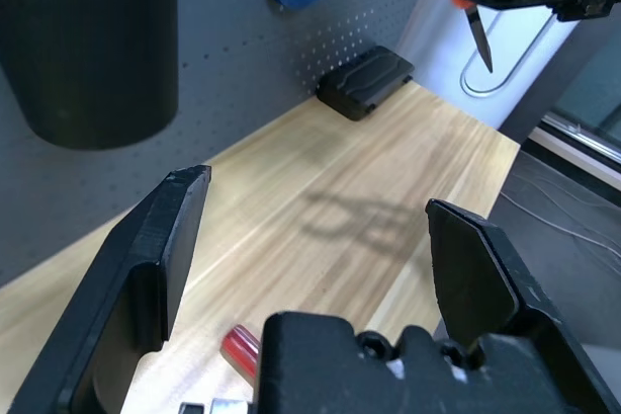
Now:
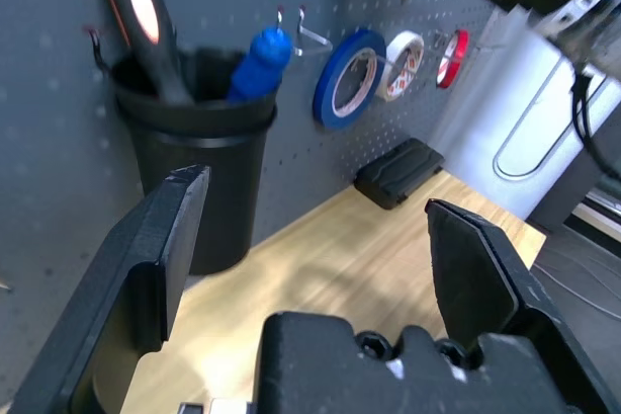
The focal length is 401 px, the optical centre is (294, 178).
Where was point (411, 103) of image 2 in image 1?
out of view
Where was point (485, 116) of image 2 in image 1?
[452, 29]
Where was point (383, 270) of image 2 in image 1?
[355, 182]
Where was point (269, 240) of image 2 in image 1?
[221, 155]
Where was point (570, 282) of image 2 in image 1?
[527, 203]
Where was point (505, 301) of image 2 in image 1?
on the gripper
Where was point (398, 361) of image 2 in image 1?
on the gripper
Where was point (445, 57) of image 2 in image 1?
out of view
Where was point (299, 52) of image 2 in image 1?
out of view
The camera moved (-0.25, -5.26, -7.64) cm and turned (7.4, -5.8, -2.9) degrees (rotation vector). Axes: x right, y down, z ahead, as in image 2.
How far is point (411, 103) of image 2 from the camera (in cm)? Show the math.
Match in image 1: out of view, so can't triangulate
Estimated depth ≈ 66.3 cm
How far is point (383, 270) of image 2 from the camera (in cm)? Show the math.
Match in image 1: (355, 182)
Lens distortion: small
Without the rotation = (355, 182) rotated by (-7.4, 5.8, 2.9) degrees = (397, 239)
Parallax in y = 239 − 270 = -31 px
Pixels from centre = 239 − 178 = 61 px
Depth = (focal length × move down − pixels from centre × move ahead) ÷ parallax = (401 × (-5.26) − 61 × (-7.64)) ÷ (-31) = (-2109.26 − (-466.04)) ÷ (-31) = -1643.22 ÷ (-31) = 53.0 cm
